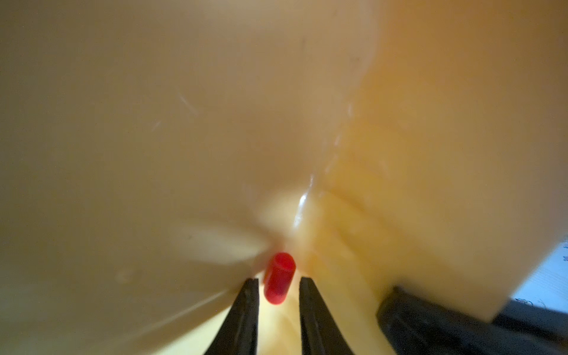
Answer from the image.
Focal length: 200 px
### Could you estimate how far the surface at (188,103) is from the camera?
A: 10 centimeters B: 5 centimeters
B

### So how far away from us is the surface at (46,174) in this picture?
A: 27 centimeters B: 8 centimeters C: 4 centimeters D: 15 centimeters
C

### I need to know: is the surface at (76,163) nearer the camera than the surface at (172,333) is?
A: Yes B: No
A

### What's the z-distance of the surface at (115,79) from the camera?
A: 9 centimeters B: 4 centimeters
B

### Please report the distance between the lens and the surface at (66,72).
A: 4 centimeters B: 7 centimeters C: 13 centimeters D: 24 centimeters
A

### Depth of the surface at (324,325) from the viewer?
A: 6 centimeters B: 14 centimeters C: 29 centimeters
A

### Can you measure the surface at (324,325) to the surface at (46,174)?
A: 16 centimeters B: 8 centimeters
B

